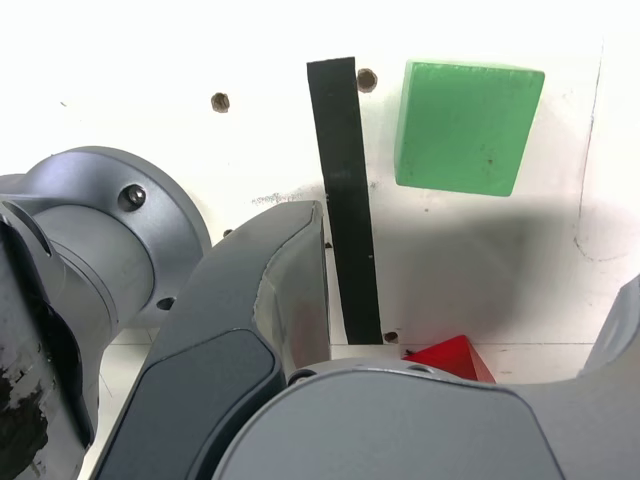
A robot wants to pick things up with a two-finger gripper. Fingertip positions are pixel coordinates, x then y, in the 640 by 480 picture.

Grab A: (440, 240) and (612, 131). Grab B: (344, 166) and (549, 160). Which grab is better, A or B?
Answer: B

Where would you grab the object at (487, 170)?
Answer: [[382, 184], [538, 39]]

